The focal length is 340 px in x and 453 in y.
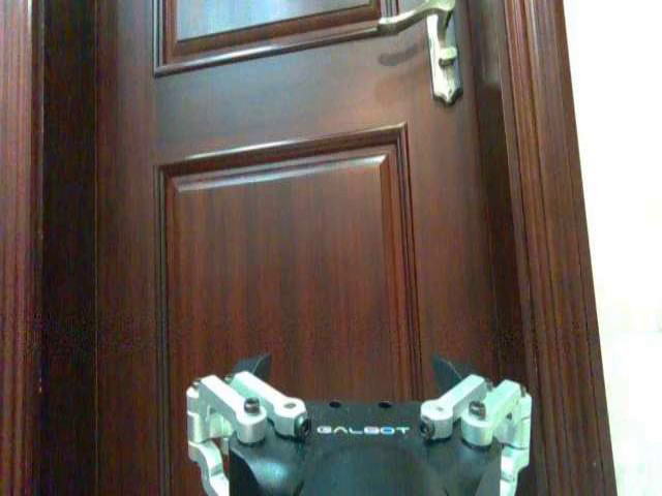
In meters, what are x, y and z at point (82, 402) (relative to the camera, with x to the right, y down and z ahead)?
(-0.440, 0.194, 0.582)

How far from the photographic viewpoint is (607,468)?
1.278 feet

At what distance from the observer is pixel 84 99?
0.63 metres

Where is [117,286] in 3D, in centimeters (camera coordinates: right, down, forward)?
(-40.1, 4.6, 61.8)

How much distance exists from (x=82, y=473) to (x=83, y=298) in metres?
0.23

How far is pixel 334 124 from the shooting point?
58.6cm

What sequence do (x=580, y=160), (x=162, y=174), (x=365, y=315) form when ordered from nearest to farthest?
1. (x=580, y=160)
2. (x=365, y=315)
3. (x=162, y=174)

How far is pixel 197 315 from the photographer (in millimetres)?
595

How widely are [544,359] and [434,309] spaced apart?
0.16 m

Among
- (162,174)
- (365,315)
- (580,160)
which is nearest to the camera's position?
(580,160)

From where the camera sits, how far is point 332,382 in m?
0.56

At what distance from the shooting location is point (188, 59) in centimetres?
63.3

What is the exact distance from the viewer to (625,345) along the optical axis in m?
0.42

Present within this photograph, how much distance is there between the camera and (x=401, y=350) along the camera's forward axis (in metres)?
0.54

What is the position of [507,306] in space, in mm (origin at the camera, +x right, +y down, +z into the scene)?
(245, 57, 480)

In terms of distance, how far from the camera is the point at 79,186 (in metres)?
0.60

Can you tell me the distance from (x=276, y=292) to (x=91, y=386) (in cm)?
36.1

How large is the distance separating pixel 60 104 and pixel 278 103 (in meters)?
0.38

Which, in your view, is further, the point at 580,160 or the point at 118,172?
the point at 118,172

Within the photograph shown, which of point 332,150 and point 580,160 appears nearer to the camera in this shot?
point 580,160

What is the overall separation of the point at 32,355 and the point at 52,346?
26 millimetres

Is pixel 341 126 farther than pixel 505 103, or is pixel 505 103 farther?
pixel 341 126

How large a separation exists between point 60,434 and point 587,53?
2.946ft
